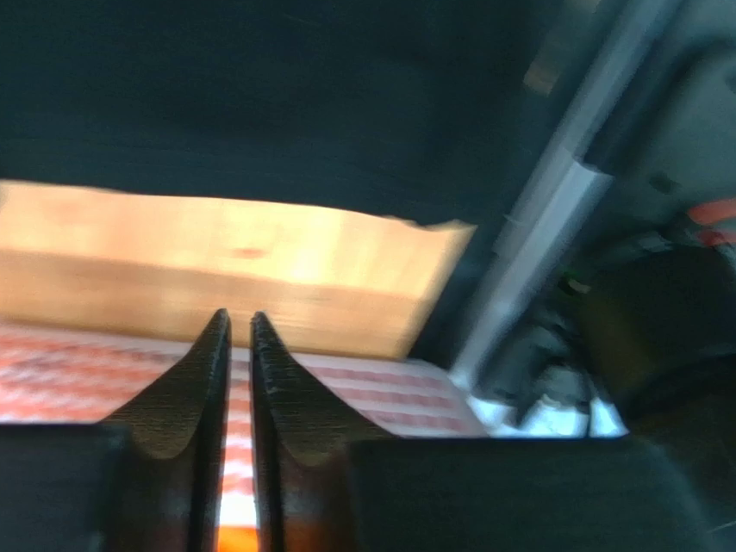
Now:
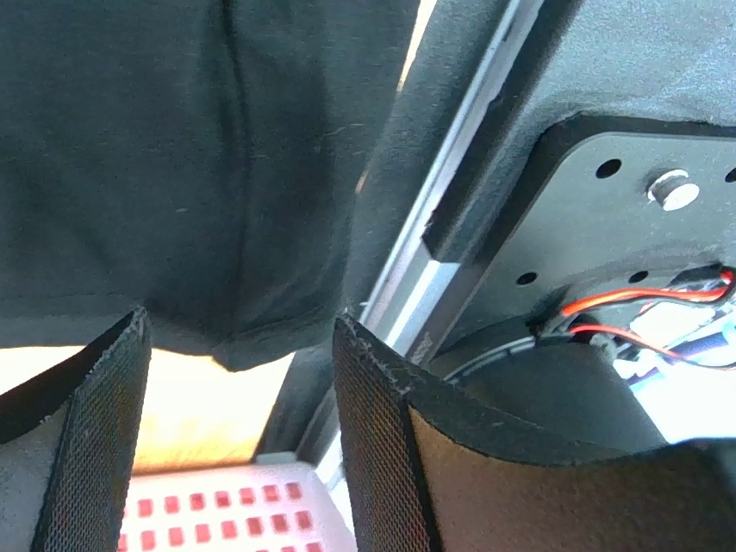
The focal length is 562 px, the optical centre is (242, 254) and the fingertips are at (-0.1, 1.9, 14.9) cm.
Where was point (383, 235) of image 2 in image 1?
[533, 150]
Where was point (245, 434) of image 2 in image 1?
[397, 329]
